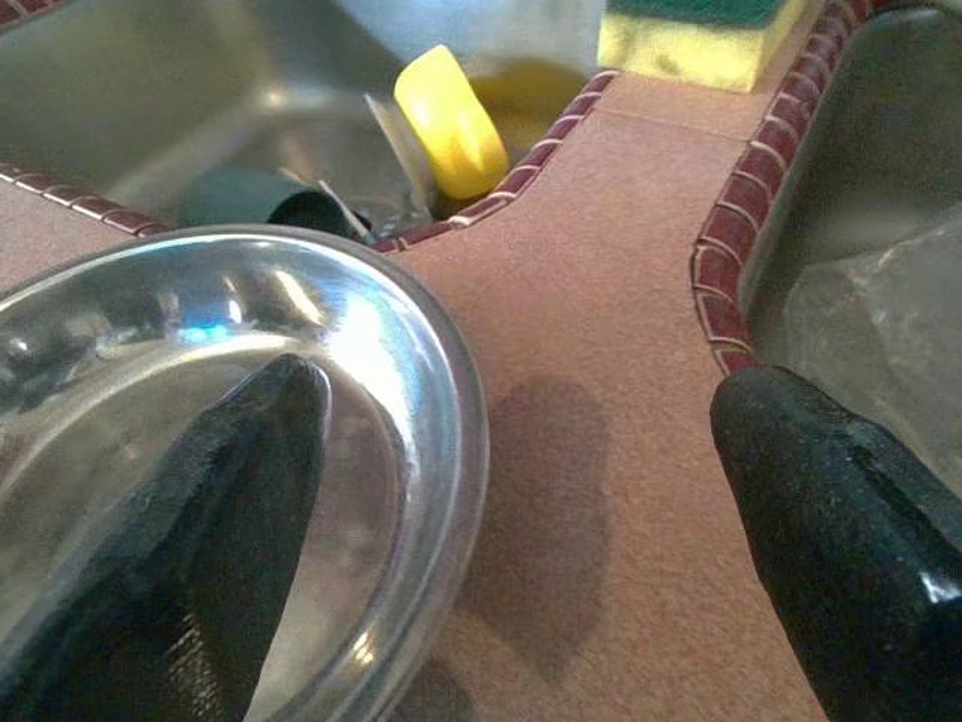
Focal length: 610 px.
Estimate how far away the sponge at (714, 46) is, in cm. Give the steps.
Physical span ~ 7.3 cm
Edges: (598, 46), (780, 46)
Span in the image = 780 - 598 = 182 px
Distance = focal length * physical span / span in the image = 610 * 7.3 / 182 = 24.5 cm
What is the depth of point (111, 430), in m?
0.16
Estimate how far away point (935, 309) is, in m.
0.29
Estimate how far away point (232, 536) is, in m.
0.07
